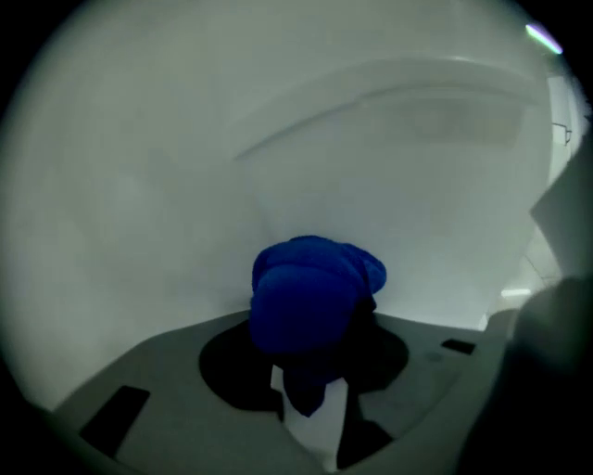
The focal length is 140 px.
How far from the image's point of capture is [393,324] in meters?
0.057
